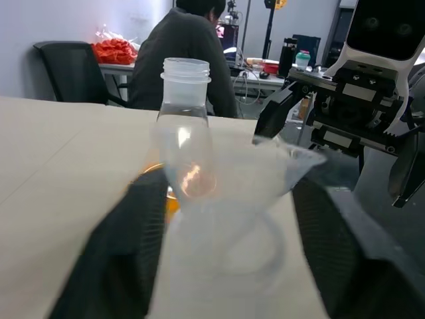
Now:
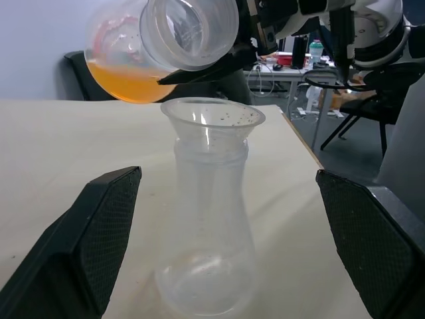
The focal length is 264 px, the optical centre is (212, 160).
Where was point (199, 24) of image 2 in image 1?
moved
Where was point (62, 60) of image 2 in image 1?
[30, 50]
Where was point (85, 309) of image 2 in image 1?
on the gripper
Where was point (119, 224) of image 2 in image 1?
on the gripper
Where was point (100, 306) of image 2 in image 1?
on the gripper
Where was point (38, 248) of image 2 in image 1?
on the gripper
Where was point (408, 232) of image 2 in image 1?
on the gripper
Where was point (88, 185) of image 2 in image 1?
on the gripper
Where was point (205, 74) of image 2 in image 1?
moved
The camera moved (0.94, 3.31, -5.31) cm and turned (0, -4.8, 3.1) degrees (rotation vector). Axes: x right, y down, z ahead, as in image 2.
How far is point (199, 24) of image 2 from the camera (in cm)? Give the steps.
Same point in image 1: it moved, so can't triangulate
Depth by eye ≈ 16.2 cm
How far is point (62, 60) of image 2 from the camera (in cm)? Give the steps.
Same point in image 1: (30, 50)
Lens distortion: small
Without the rotation = (30, 50) rotated by (0, 4.8, -3.1) degrees = (56, 65)
Parallax in x = 56 - 62 = -6 px, too small to triangulate
Depth by eye ≈ 85.5 cm
